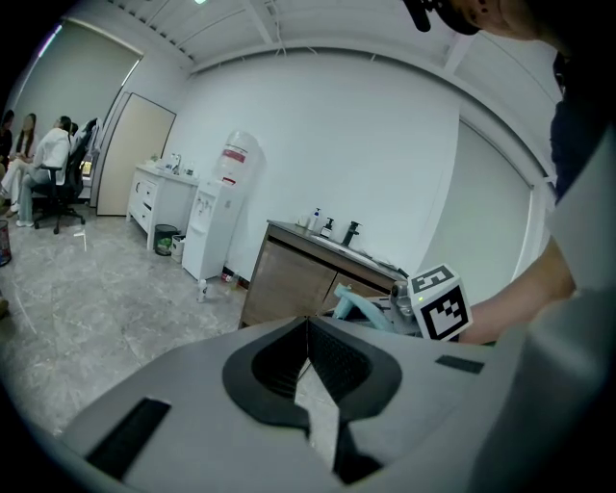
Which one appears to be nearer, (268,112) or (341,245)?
(341,245)

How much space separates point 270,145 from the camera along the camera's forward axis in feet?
3.75

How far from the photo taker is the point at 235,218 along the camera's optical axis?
123.3 centimetres

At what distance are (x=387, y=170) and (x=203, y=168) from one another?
185.7 cm

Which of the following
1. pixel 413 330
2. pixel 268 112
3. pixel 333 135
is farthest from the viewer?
pixel 268 112

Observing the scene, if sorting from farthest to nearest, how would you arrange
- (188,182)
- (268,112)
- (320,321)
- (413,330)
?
(188,182) → (268,112) → (413,330) → (320,321)

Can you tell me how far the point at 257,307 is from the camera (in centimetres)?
76.9

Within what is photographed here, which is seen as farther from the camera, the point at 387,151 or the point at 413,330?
the point at 387,151

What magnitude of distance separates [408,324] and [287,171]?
125.3 cm

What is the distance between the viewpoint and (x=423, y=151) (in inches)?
34.02

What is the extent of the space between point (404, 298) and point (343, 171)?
3.545ft

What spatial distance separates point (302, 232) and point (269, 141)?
0.99m

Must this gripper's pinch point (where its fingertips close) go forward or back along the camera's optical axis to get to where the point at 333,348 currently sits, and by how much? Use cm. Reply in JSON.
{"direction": "back", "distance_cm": 3.8}

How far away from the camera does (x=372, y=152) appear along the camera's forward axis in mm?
968

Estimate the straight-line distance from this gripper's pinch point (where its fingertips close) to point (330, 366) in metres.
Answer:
0.04

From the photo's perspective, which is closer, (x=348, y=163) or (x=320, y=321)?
(x=320, y=321)

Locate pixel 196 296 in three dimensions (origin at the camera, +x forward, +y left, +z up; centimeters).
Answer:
(96.2, 87.8, -40.8)

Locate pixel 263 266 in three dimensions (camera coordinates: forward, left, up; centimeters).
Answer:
(72.6, 22.5, -10.9)

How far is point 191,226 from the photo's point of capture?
106.7 centimetres

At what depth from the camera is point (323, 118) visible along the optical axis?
40.08 inches

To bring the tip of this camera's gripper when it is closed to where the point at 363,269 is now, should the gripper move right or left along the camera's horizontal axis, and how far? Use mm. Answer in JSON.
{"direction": "right", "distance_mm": 242}

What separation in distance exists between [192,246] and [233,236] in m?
0.39

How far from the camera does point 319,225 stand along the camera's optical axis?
1117mm

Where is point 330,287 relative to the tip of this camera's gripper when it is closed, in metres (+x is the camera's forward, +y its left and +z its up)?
(0.559, -0.103, -0.148)

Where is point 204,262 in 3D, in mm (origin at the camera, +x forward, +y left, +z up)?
(1093, 878, -149)

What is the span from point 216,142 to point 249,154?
0.70 m

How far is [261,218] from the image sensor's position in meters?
1.22
